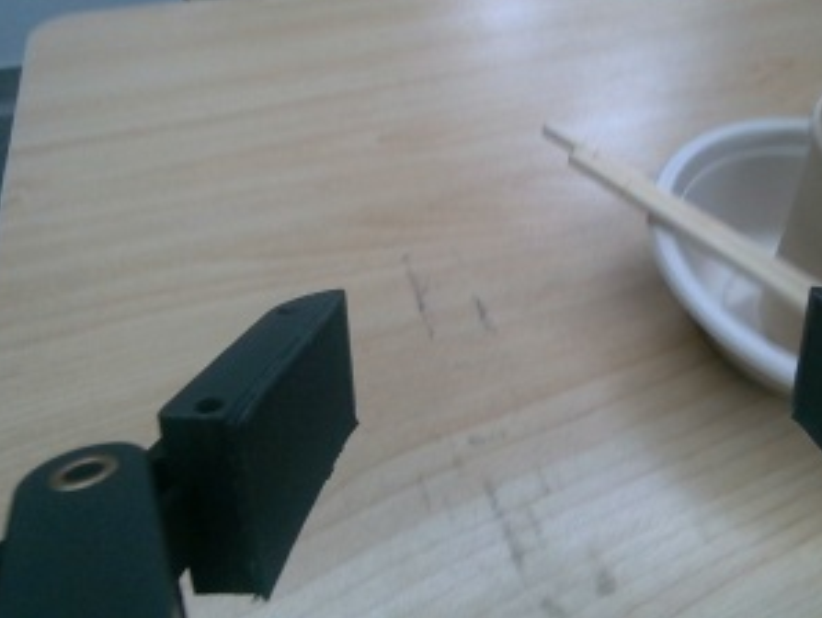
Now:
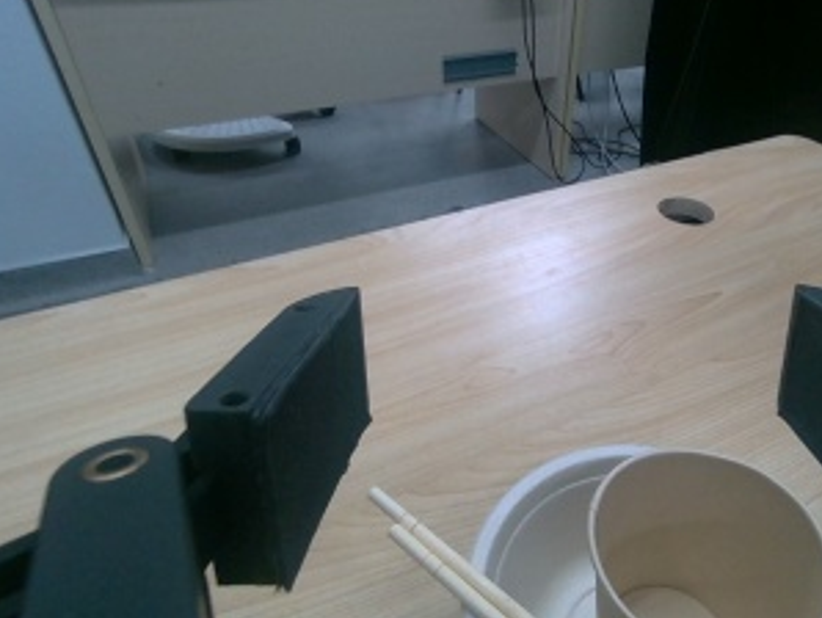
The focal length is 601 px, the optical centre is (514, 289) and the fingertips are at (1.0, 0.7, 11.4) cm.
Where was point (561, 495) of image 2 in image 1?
[735, 161]
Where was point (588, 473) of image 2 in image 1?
[761, 143]
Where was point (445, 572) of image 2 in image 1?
[632, 189]
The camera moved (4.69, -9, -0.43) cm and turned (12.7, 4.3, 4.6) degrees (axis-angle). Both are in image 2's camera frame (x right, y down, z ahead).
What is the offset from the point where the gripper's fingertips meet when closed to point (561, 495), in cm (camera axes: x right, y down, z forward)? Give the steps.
Same point in image 1: (735, 161)
Lens distortion: small
Without the rotation = (735, 161) rotated by (-12.7, -4.3, -4.6) degrees = (675, 283)
Shift in y = 283 - 495 = -212 px
Pixels from centre = 283 - 289 = -6 px
Depth = (focal length * move down - pixels from centre * move ahead) / shift = (601 * (-9) - (-6) * (-0.43)) / (-212) = (-5409 - 2.58) / (-212) = -5411.58 / (-212) = 25.5 cm
Right of the camera = (x - centre x) * depth / focal length = (561 - 514) * 25.5 / 601 = 2.0 cm
Down from the camera = (y - centre y) * depth / focal length = (495 - 289) * 25.5 / 601 = 8.7 cm
From the fingertips = (right, down, depth) - fingertips = (2.0, 8.7, 25.5) - (1.0, 0.7, 11.4) = (1.0, 8.0, 14.1) cm
Between the fingers? no
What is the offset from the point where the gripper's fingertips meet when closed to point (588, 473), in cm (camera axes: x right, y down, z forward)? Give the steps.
Same point in image 1: (761, 143)
Lens distortion: small
Without the rotation = (761, 143) rotated by (-12.7, -4.3, -4.6) degrees = (697, 265)
Shift in y = 265 - 473 = -208 px
Pixels from centre = 265 - 289 = -24 px
Depth = (focal length * move down - pixels from centre * move ahead) / shift = (601 * (-9) - (-24) * (-0.43)) / (-208) = (-5409 - 10.32) / (-208) = -5419.32 / (-208) = 26.1 cm
Right of the camera = (x - centre x) * depth / focal length = (588 - 514) * 26.1 / 601 = 3.2 cm
Down from the camera = (y - centre y) * depth / focal length = (473 - 289) * 26.1 / 601 = 8.0 cm
From the fingertips = (right, down, depth) - fingertips = (3.2, 8.0, 26.1) - (1.0, 0.7, 11.4) = (2.2, 7.3, 14.7) cm
Between the fingers? no
